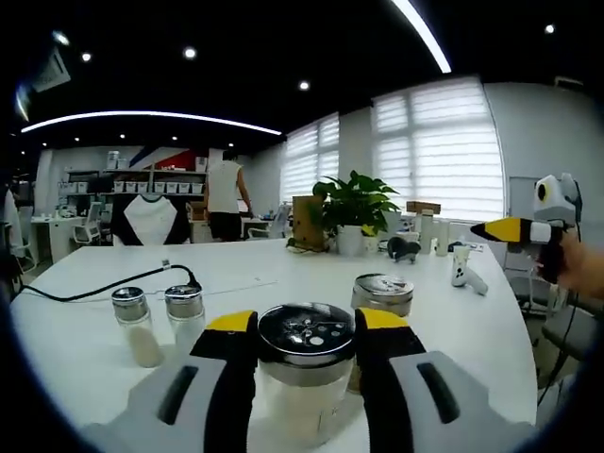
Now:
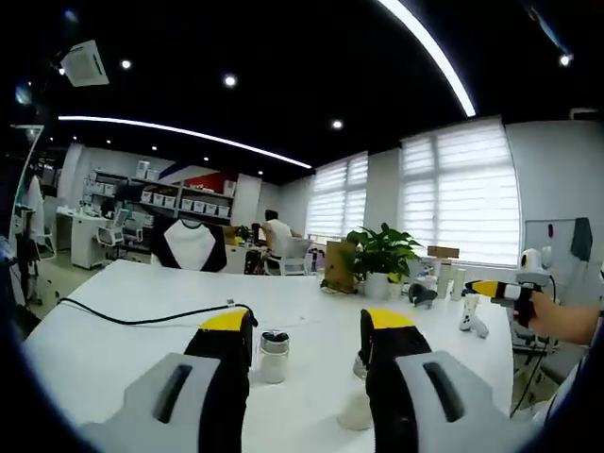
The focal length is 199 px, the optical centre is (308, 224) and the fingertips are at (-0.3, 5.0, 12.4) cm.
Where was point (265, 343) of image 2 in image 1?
[170, 304]
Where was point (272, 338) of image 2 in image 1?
[178, 293]
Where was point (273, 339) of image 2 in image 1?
[179, 295]
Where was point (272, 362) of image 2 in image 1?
[184, 330]
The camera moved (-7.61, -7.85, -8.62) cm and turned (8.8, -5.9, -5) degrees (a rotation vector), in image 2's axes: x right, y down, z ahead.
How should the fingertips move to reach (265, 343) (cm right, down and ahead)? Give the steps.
Same point in image 1: (170, 304)
Lens distortion: too large to triangulate
Estimated depth ≈ 24.7 cm
Right of the camera ≈ -6.2 cm
Down from the camera ≈ 17.5 cm
From the fingertips = (right, down, depth) − fingertips = (-6.2, 17.5, 24.7) − (-0.3, 5.0, 12.4) = (-5.9, 12.5, 12.3) cm
Between the fingers? no
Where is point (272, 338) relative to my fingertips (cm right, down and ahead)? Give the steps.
Same point in image 1: (178, 293)
Lens distortion: too large to triangulate
Estimated depth ≈ 25.6 cm
Right of the camera ≈ -5.3 cm
Down from the camera ≈ 16.9 cm
From the fingertips = (right, down, depth) − fingertips = (-5.3, 16.9, 25.6) − (-0.3, 5.0, 12.4) = (-5.0, 11.9, 13.2) cm
Between the fingers? no
